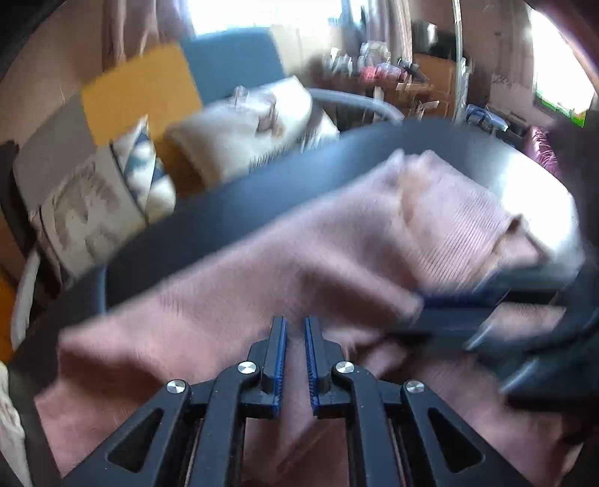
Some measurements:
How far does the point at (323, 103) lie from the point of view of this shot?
Roughly 70.6 cm
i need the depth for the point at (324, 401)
Roughly 6.7 cm
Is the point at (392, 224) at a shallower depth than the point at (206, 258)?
Yes
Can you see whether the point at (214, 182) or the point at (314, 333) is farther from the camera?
The point at (214, 182)
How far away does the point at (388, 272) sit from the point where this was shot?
Roughly 13.9 cm
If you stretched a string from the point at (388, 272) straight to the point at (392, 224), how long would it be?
Roughly 3.6 cm
